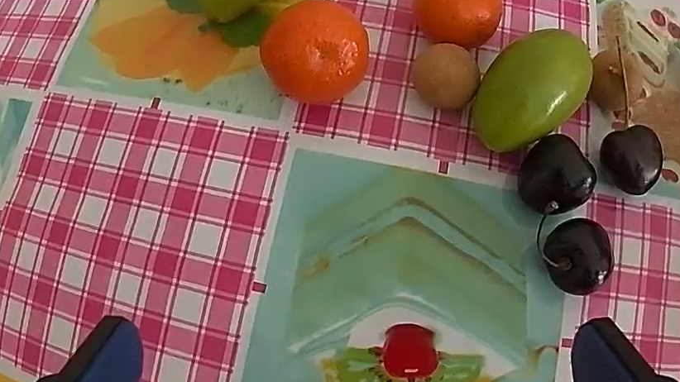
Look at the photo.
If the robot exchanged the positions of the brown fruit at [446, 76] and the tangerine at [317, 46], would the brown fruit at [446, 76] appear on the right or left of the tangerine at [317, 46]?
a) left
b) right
a
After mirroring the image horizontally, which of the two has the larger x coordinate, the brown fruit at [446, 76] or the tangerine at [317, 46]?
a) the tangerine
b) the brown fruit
a
